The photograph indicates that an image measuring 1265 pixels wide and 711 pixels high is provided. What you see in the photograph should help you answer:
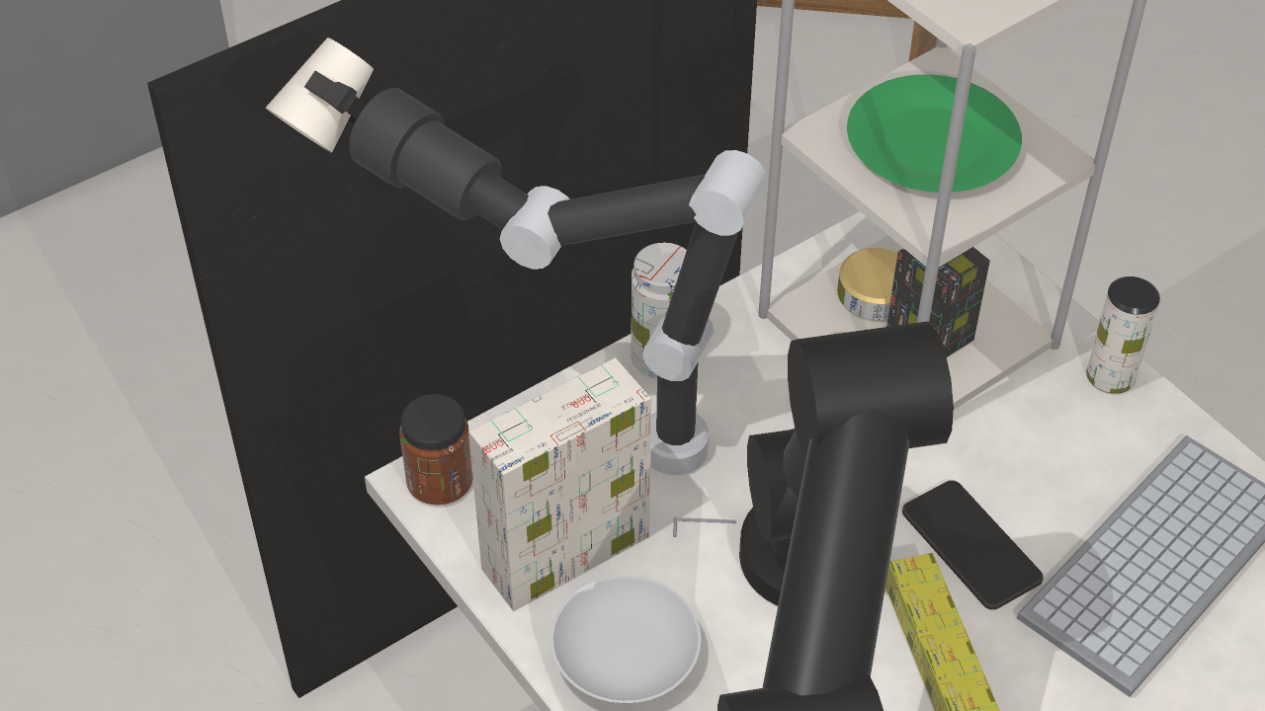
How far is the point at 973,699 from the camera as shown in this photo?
5.956ft

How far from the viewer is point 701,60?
2.501 meters

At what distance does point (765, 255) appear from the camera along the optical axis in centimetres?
210.6

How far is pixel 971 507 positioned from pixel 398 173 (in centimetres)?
66.9

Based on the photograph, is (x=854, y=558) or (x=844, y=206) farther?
(x=844, y=206)

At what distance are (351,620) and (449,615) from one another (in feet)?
0.626

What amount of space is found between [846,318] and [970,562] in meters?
0.337

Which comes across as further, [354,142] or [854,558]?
[354,142]

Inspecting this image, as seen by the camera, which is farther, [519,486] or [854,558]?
[519,486]

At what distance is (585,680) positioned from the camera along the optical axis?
1861mm

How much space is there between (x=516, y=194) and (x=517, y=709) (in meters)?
1.256

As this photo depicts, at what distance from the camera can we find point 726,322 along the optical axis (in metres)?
2.176

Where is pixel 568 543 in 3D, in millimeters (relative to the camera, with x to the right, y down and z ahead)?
(-61, 181, 1902)

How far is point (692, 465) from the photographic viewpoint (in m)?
2.027

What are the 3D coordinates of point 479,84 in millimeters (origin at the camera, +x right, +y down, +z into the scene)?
(-176, -313, 2280)

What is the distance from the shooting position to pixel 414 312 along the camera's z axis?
2.473 meters

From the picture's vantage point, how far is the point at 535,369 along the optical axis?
271.1 cm
